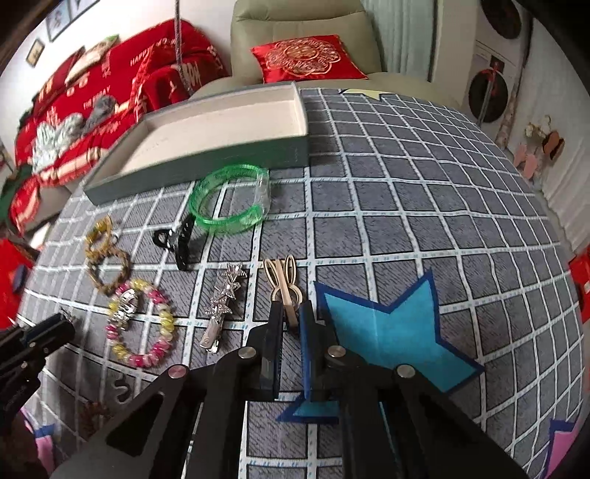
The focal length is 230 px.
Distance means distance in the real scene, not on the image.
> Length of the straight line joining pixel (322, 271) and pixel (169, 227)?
5.5 in
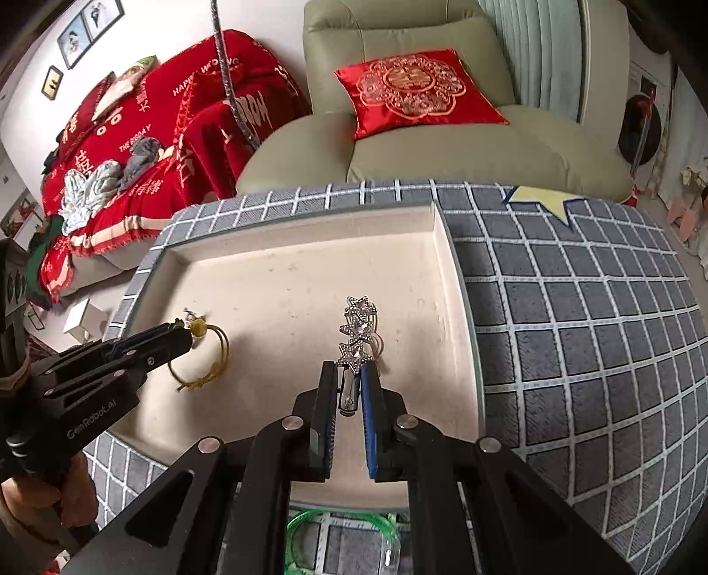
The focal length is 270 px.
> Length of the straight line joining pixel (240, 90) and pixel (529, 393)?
46.4 in
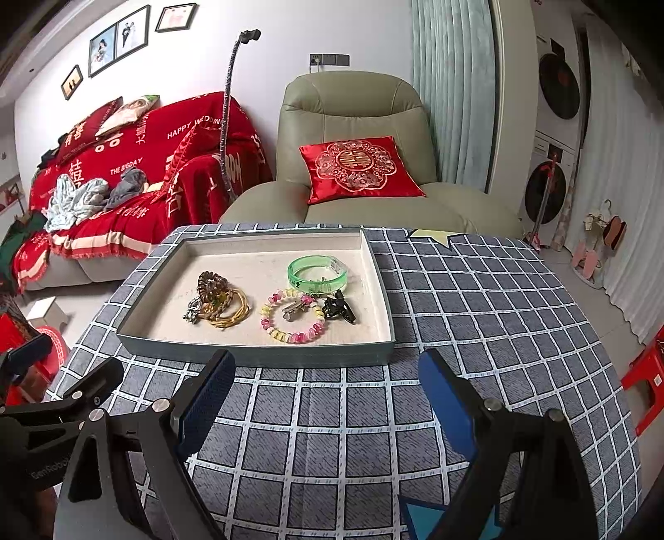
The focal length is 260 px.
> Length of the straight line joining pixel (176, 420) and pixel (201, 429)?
0.5 in
